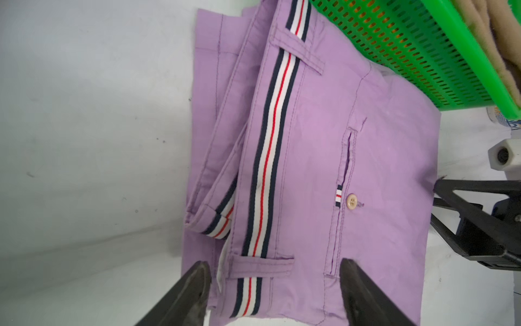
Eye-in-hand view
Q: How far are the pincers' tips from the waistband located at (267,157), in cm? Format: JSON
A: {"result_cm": 7.1}
